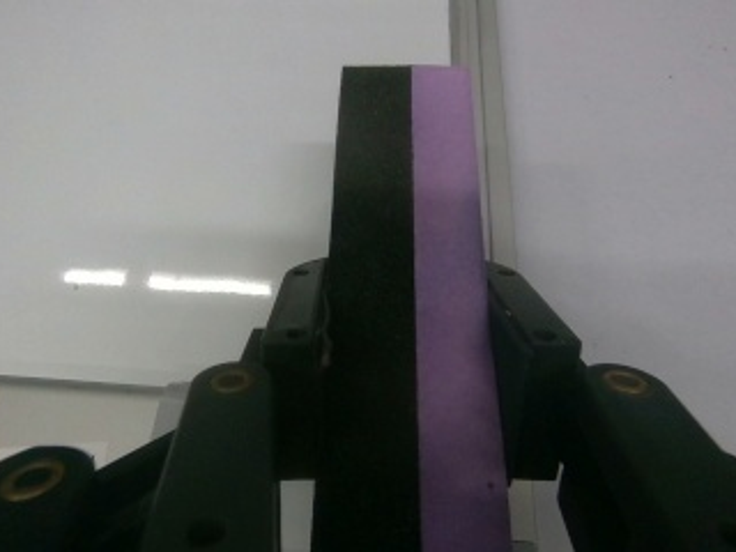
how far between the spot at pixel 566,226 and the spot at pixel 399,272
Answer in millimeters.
About 87 millimetres.

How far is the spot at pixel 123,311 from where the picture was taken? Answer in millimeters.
About 144 millimetres.

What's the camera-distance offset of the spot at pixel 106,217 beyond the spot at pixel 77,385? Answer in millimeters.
About 24 millimetres.

